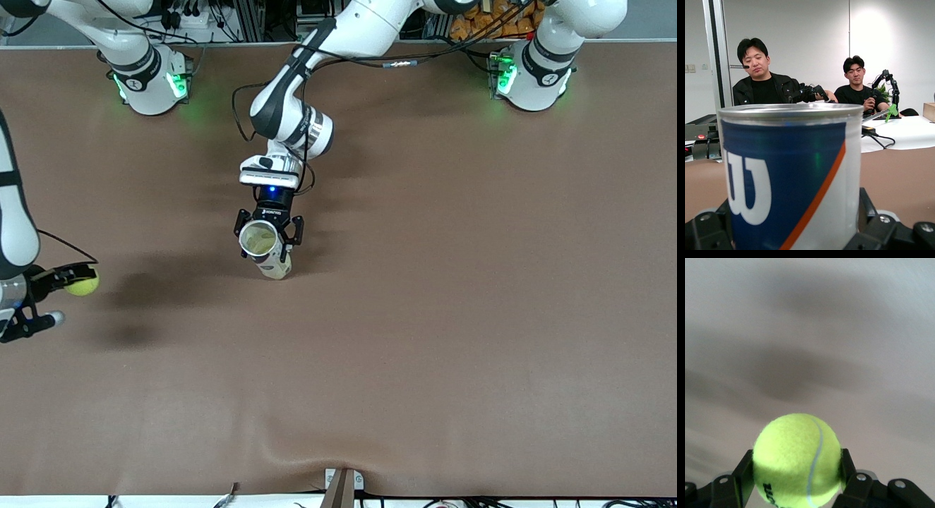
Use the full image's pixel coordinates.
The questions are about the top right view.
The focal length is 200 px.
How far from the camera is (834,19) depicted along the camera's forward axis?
120.95 inches

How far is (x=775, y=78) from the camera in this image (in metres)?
1.567

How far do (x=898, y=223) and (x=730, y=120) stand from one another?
101 millimetres

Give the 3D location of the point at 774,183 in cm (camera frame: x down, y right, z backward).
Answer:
(2.6, -1.6, -9.0)

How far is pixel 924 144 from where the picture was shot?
28.83 inches

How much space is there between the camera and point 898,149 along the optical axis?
2.187 feet

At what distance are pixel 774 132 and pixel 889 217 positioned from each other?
8.3 cm

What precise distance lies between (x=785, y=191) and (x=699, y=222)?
0.054 m

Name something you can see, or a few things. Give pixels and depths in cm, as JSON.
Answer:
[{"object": "can", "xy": [792, 177], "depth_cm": 8.9}]

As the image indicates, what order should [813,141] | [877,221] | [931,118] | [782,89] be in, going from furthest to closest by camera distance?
[782,89] → [931,118] → [877,221] → [813,141]

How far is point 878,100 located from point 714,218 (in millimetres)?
1895

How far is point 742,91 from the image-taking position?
1526 mm

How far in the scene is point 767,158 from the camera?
88mm

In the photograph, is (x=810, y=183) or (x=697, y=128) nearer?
(x=810, y=183)

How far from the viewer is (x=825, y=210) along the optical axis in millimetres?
97

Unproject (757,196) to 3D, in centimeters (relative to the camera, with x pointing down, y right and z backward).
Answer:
(3.3, -2.4, -9.3)

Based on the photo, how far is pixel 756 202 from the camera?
94 mm

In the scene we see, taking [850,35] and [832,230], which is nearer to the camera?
[832,230]
